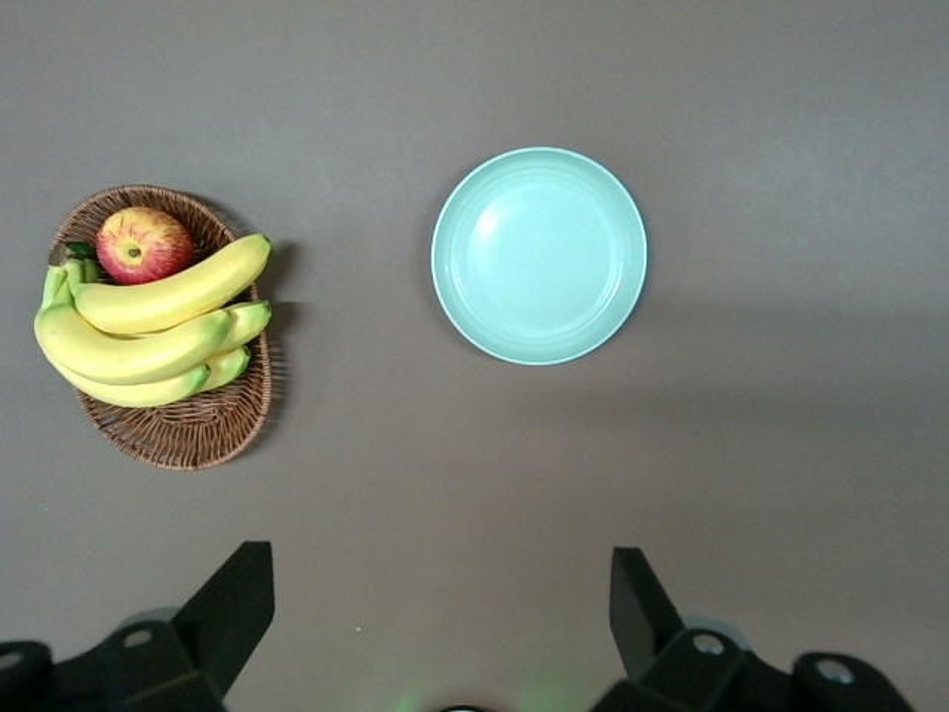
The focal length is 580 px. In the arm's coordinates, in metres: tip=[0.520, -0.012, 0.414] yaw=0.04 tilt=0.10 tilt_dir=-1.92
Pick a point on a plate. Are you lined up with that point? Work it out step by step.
Plate: pixel (539, 245)
Spot straight below the gripper: (484, 352)
Error right in the picture ~ 0.054 m
Error up in the picture ~ 0.100 m
Picture right, in the arm's axes = (cos(yaw), sin(yaw)) = (cos(0.04), sin(0.04)) = (0.999, 0.040)
Picture up, in the arm's axes = (-sin(yaw), cos(yaw)) = (-0.040, 0.999)
Move = error right * picture right + error up * picture up = 0.054 * (0.999, 0.040) + 0.100 * (-0.040, 0.999) = (0.050, 0.102) m
New position = tip + move = (0.520, -0.012) + (0.050, 0.102) = (0.570, 0.090) m
Distance to move = sqrt(0.050**2 + 0.102**2) = 0.114 m
Lined up (within 0.02 m)? 0.114 >= 0.02, so no
